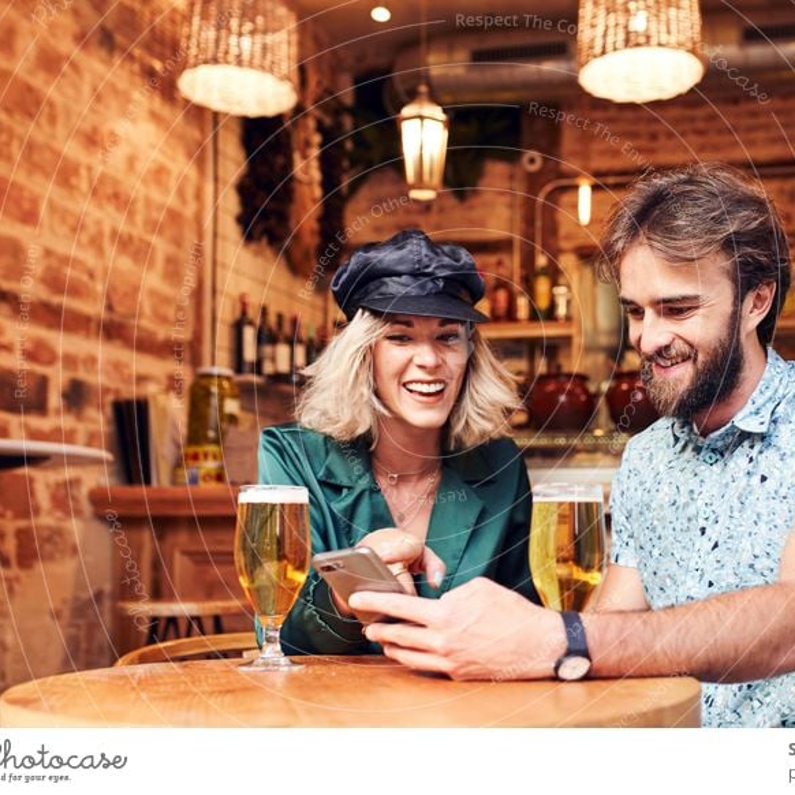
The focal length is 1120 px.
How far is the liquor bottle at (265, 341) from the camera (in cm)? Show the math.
Edges: (265, 305), (265, 376)
Real size ≈ 19.9 cm
Apparent size = 376 - 305 = 71 px
Distance from the camera = focal length * real size / apparent size = 1120 * 19.9 / 71 = 313.9 cm
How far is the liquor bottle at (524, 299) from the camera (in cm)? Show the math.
Edges: (523, 283), (523, 321)
Real size ≈ 12.3 cm
Apparent size = 321 - 283 = 38 px
Distance from the camera = focal length * real size / apparent size = 1120 * 12.3 / 38 = 362.5 cm
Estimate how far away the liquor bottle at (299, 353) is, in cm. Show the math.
Edges: (297, 316), (299, 381)
Real size ≈ 18.4 cm
Apparent size = sqrt((299 - 297)^2 + (381 - 316)^2) = 65 px
Distance from the camera = focal length * real size / apparent size = 1120 * 18.4 / 65 = 317.0 cm
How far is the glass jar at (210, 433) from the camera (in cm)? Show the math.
Edges: (219, 367), (202, 484)
Real size ≈ 29.2 cm
Apparent size = sqrt((219 - 202)^2 + (484 - 367)^2) = 118 px
Distance from the camera = focal length * real size / apparent size = 1120 * 29.2 / 118 = 277.2 cm
